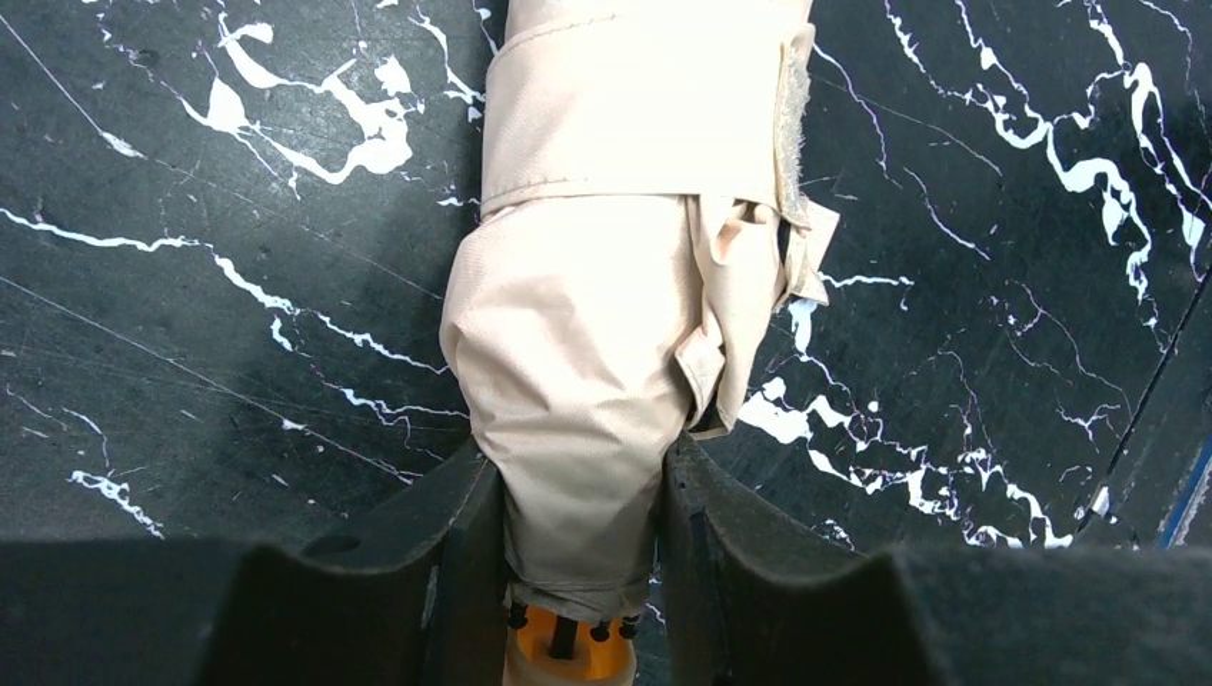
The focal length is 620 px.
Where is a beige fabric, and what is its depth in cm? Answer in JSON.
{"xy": [621, 277], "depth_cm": 10.4}
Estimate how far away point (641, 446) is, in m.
0.111
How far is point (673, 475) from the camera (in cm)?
10.6
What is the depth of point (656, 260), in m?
0.106
